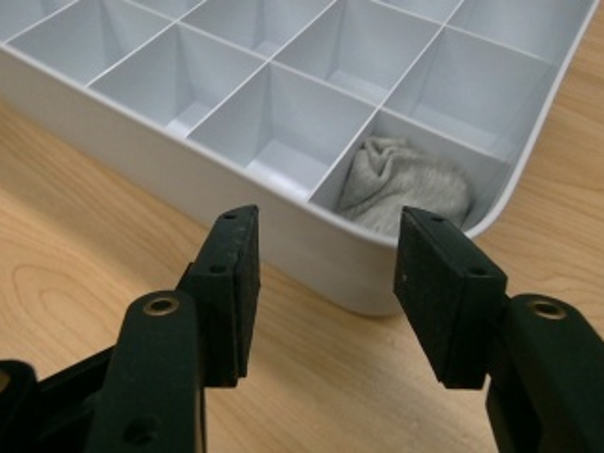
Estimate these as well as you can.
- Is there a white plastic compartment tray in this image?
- Yes.
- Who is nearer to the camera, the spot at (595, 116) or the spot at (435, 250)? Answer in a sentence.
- Checking the spot at (595, 116) against the spot at (435, 250), the one with less depth is the spot at (435, 250).
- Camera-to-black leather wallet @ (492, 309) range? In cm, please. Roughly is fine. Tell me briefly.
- I don't see a black leather wallet.
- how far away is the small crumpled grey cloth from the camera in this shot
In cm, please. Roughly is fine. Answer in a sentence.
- The camera sees the small crumpled grey cloth at a depth of 18 centimeters.
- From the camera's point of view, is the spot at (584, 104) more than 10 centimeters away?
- Yes.
